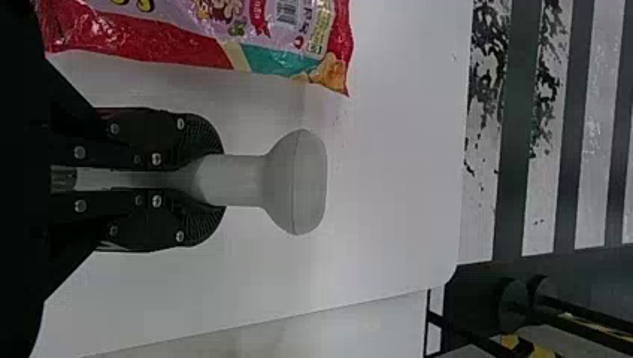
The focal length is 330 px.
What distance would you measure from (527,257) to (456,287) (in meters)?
0.716

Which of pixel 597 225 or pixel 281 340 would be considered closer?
pixel 281 340

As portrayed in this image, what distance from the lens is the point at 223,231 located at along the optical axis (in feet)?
0.969

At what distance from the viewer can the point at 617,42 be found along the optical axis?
2.614m

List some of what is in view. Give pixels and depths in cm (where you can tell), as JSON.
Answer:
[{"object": "bag", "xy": [208, 38], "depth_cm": 24.2}, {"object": "scanner", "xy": [294, 182]}]

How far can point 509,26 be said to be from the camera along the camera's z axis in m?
1.827

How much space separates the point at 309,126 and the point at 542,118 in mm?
2268

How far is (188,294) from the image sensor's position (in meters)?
0.282

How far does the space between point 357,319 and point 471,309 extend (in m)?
1.624

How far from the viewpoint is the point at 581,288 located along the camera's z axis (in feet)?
8.164

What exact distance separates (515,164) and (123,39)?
2135 millimetres

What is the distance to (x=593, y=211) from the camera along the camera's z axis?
2.530 metres

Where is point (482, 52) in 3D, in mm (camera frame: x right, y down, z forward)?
(854, -662, 1706)

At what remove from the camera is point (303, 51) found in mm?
279

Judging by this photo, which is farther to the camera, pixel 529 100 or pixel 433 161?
pixel 529 100

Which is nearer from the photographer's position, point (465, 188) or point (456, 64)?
point (456, 64)

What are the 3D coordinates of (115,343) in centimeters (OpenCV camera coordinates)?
(-16.3, 13.2, 25.5)

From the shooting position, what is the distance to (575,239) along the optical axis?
7.858ft
